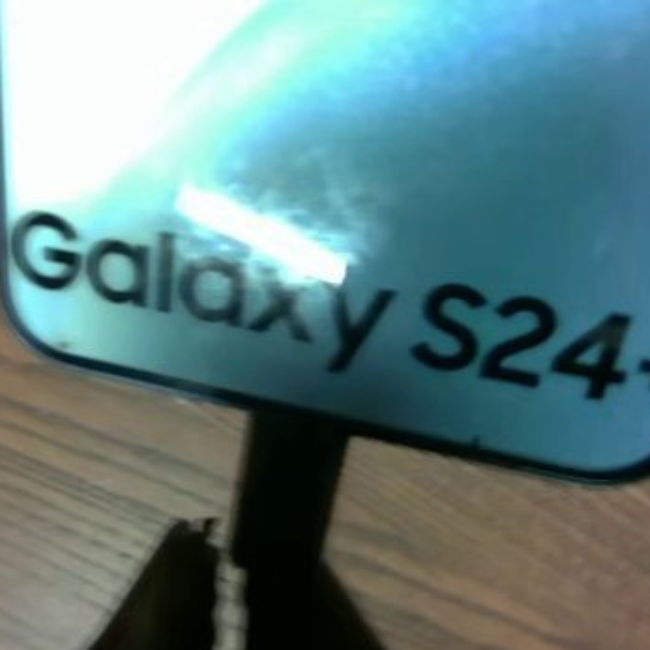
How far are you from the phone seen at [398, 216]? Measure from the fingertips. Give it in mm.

61 mm.

